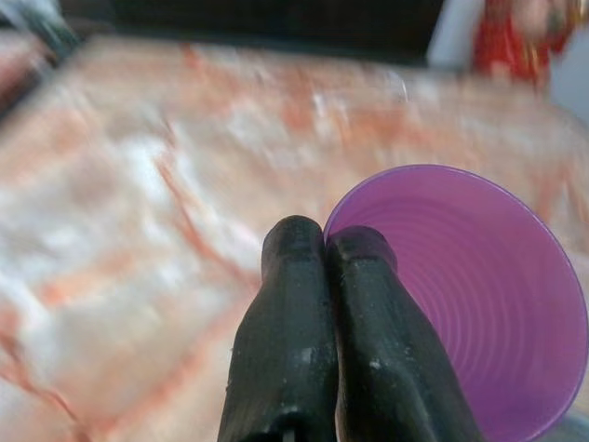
Operator: Is the surface at (471, 296) more than 300mm from where the picture was taken? Return a boolean.
Robot: False
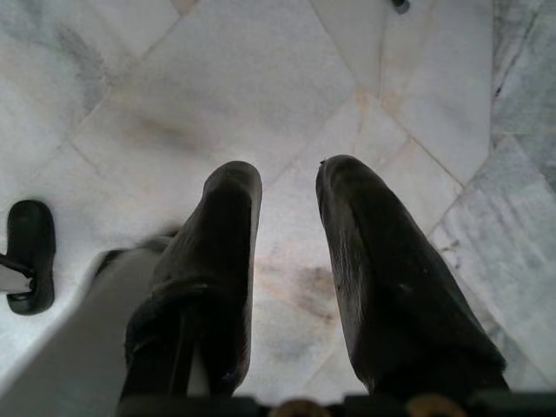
Operator: Is the surface at (446, 201) more than 2000mm from where the picture was taken? Return a boolean.
Robot: False
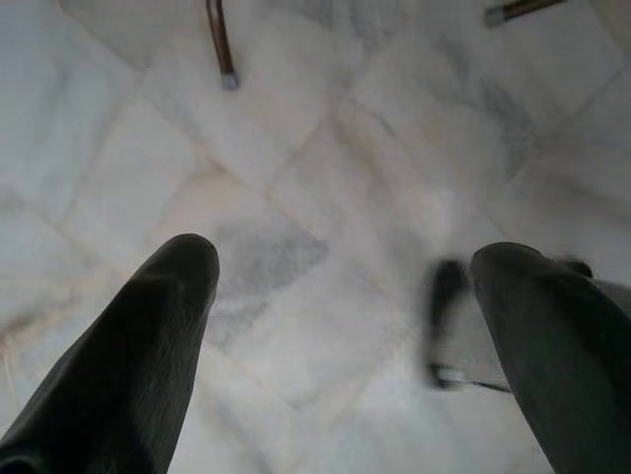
Operator: Is the surface at (385, 258) more than 1500mm from where the picture was taken? Return a boolean.
Robot: False
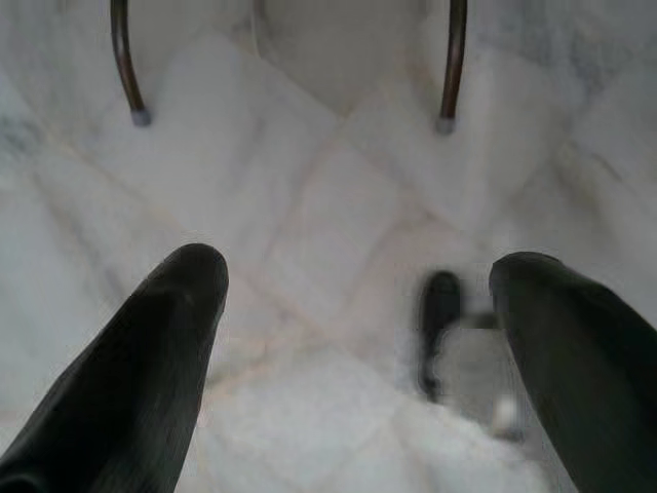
Operator: Is the surface at (199, 37) more than 1000mm from where the picture was taken? Return a boolean.
Robot: False
